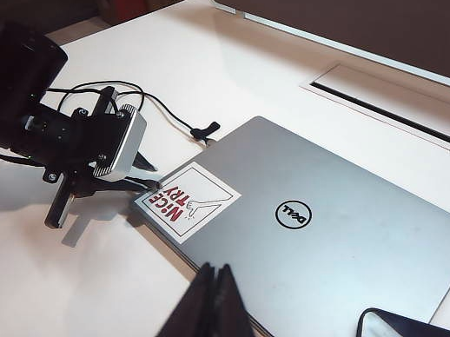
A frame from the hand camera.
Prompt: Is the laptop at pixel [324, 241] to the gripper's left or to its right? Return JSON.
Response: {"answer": "right"}

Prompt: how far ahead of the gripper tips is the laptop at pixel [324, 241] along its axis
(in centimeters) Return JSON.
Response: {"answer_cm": 22.8}

